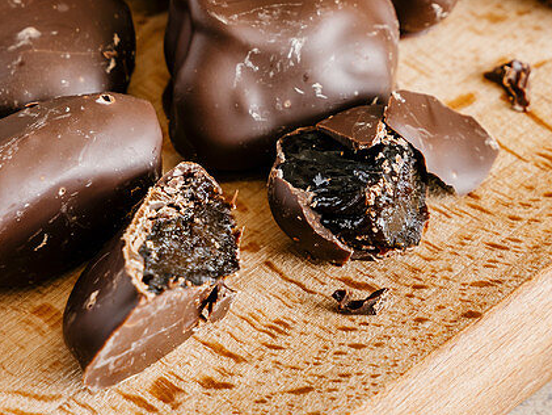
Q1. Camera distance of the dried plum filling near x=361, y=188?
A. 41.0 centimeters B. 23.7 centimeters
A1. A.

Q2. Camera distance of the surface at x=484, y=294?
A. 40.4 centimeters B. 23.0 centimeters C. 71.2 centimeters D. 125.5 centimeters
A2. A.

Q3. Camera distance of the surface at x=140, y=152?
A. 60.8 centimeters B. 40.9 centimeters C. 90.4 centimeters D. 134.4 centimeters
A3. B.

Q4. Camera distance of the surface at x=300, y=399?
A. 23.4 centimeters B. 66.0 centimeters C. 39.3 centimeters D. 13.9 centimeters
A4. C.

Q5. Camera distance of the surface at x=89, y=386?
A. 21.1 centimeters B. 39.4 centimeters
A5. B.

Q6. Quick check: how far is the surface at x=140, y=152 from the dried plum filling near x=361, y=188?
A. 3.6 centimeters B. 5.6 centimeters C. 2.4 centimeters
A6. A.

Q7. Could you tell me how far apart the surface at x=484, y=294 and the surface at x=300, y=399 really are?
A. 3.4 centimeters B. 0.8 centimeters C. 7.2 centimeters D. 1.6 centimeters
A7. A.

